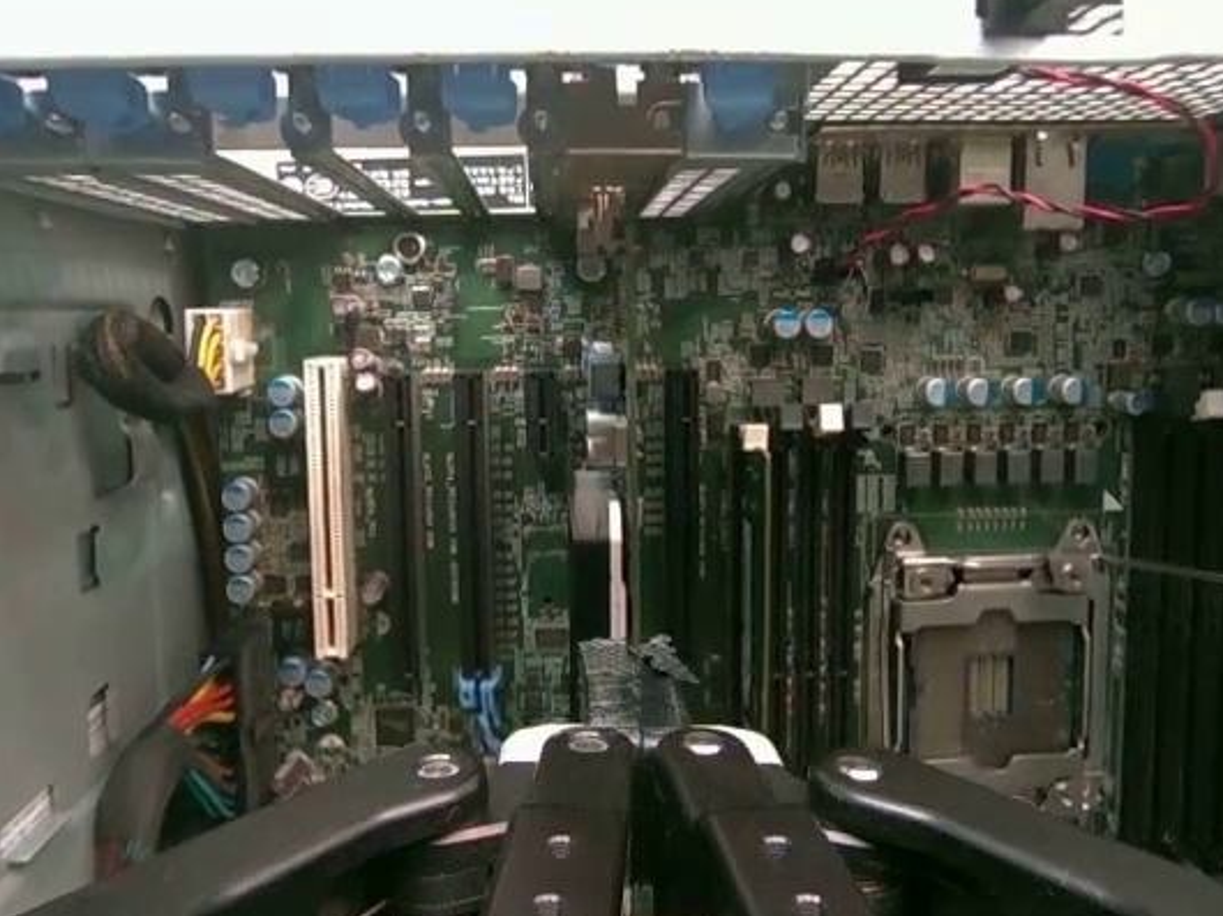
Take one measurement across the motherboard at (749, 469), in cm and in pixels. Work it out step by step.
Actual span: about 27.6 cm
Endpoints: (223, 434), (1135, 495)
Span in pixels = sqrt((1135 - 223)^2 + (495 - 434)^2) = 914 px
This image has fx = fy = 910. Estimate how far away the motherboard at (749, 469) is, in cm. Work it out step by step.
Depth = focal length * actual span / span in pixels = 910 * 27.6 / 914 = 27.5 cm
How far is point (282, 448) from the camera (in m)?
0.265
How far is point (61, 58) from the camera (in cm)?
11.4
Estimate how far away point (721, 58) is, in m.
0.118
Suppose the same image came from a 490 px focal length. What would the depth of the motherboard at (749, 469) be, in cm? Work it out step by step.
Depth = focal length * actual span / span in pixels = 490 * 27.6 / 914 = 14.8 cm
